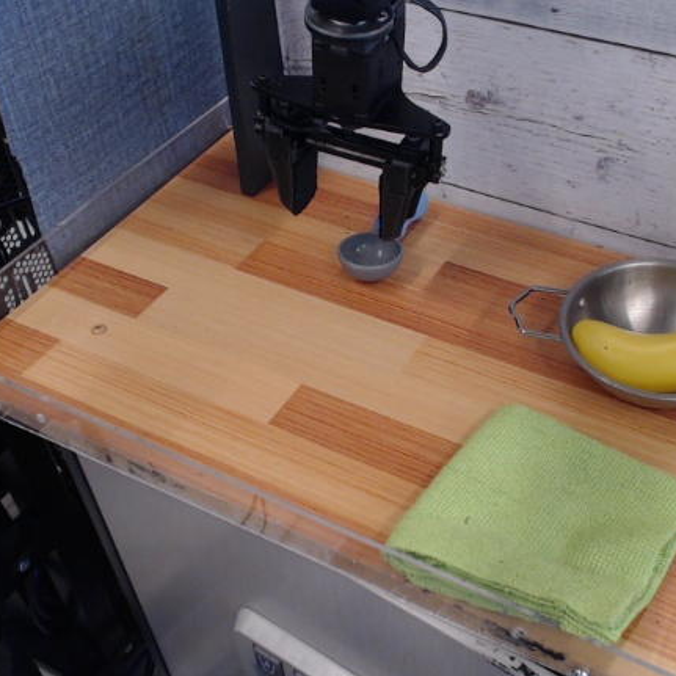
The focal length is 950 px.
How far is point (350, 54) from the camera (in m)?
0.428
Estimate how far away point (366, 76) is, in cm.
43.4
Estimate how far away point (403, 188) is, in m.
0.465
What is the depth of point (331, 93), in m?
0.447
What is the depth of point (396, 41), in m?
0.453
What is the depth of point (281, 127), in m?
0.471
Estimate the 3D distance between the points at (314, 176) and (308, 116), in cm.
3.9
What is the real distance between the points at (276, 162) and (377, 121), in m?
0.063
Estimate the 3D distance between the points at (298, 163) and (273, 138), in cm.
2.1
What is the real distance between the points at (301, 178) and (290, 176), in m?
0.013
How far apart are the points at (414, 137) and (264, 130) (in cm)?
8.6
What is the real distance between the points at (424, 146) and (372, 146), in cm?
2.6
